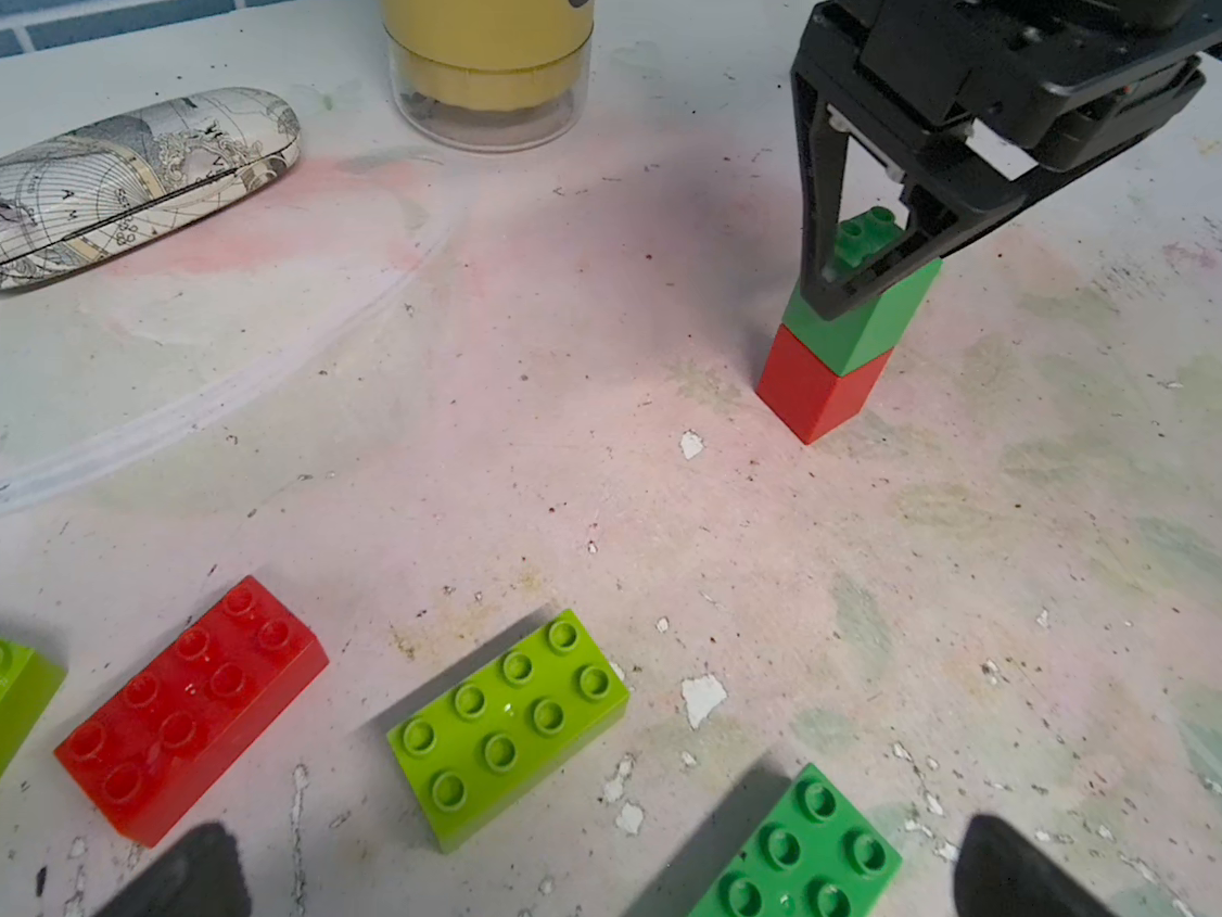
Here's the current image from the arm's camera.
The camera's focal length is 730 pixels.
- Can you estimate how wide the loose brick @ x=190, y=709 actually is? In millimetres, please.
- approx. 36 millimetres
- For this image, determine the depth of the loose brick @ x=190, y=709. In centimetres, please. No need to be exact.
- approx. 21 centimetres
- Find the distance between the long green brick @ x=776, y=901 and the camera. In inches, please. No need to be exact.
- approx. 7 inches
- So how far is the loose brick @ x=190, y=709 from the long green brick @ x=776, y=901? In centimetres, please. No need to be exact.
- approx. 17 centimetres
